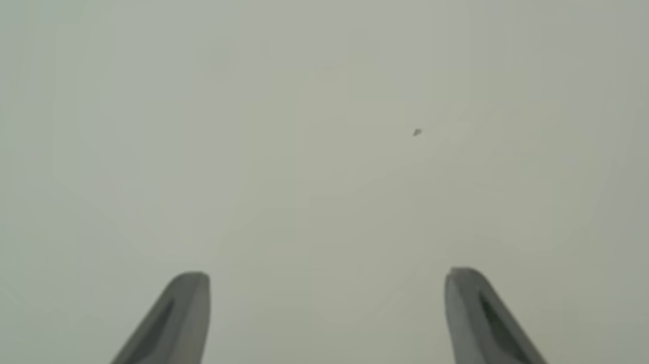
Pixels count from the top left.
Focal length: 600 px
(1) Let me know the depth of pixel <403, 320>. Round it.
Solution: 0.51 meters, roughly.
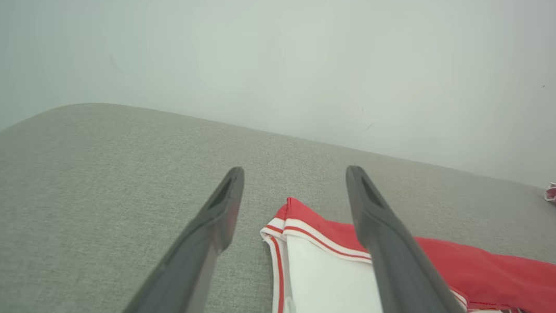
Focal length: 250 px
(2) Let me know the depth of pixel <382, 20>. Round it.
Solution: 0.51 meters, roughly.
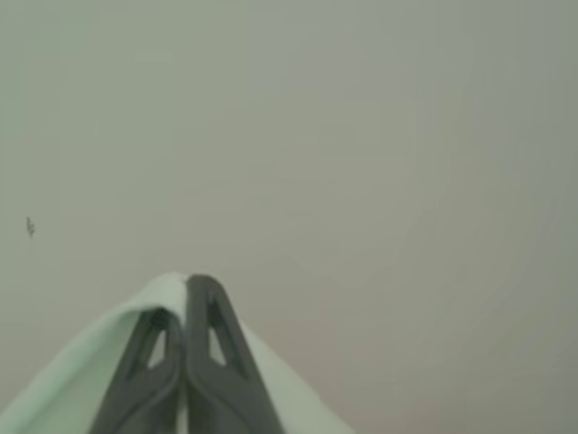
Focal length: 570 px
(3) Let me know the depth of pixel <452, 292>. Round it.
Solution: 0.45 meters, roughly.
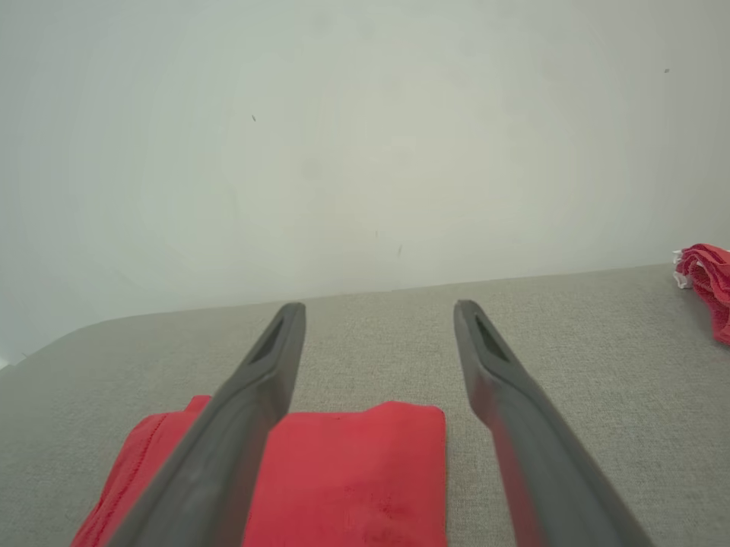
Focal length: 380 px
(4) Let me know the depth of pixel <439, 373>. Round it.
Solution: 0.30 meters, roughly.
